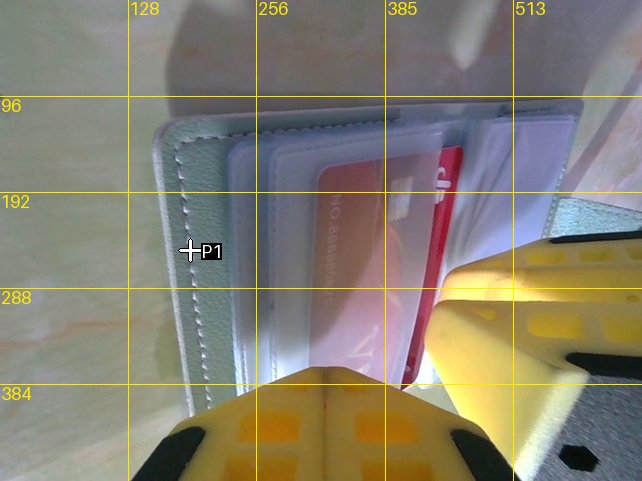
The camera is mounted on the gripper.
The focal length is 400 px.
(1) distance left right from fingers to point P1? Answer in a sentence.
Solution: I need to move sideways to line up with point P1, and the move is 1.0 inches left.
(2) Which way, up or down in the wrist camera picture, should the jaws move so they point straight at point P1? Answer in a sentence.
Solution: In the wrist camera frame, the gripper points at point P1 by going up.
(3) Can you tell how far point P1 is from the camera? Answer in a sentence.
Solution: Looking through the camera, point P1 is about 3.0 inches away.
